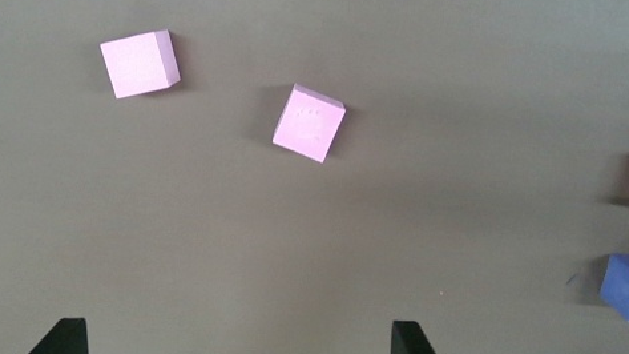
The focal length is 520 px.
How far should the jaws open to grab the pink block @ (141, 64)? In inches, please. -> around 2.9 in
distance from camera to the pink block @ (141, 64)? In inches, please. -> around 21.5 in
